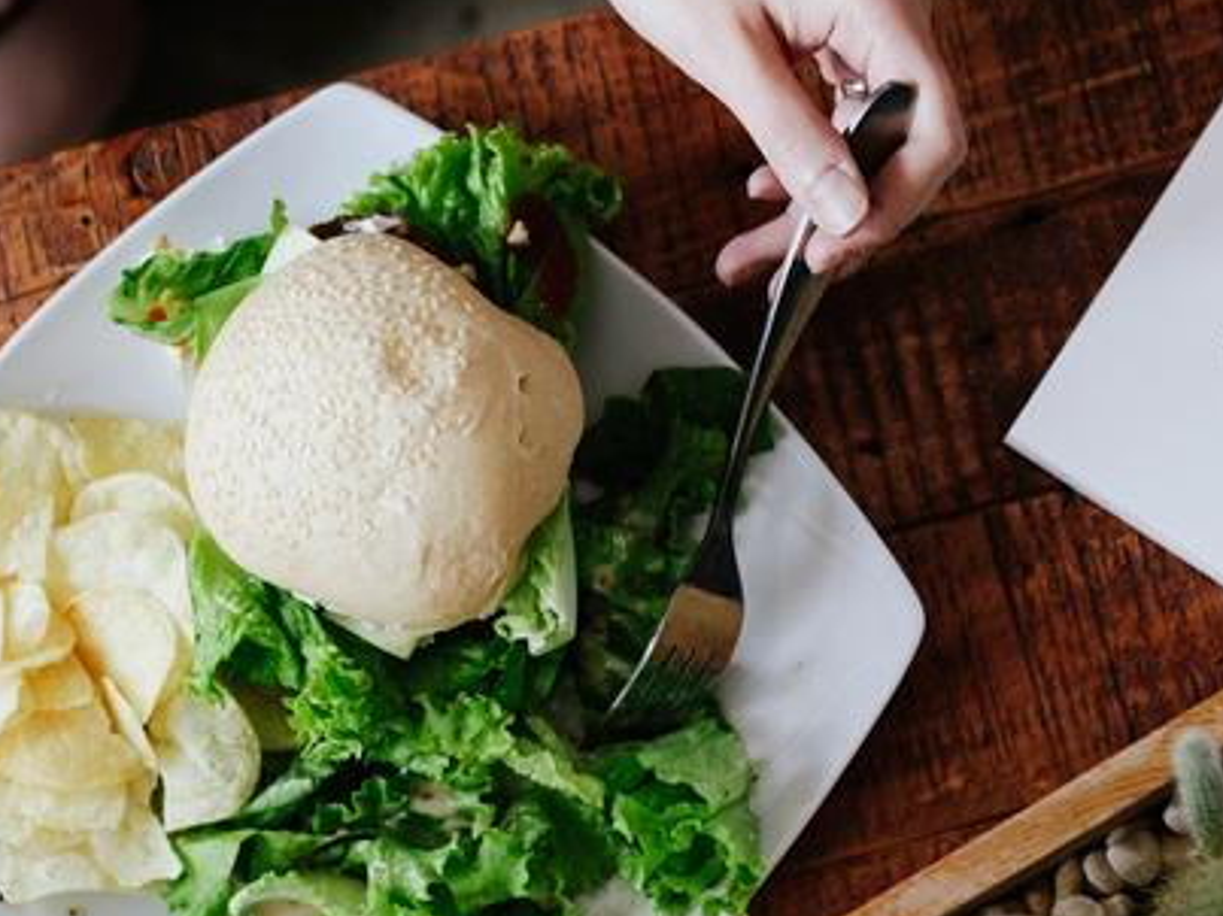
Input: What's the depth to the potato chip at [31, 805] in inches?
Output: 33.5
Input: If I drew a straight line from the silver fork at [714, 556] to the pile of potato chips at [71, 653], how long would it be in inches?
Output: 7.1
Input: What distance is the silver fork from the camera at in inches?
Output: 33.5
Input: Give the depth of the burger relative to the camera. [inches]
Output: 31.6
Input: Estimate depth: the pile of potato chips. [inches]
Output: 33.7
Input: The potato chip at [31, 805] is how far from point [386, 677] in inches?
Output: 4.1
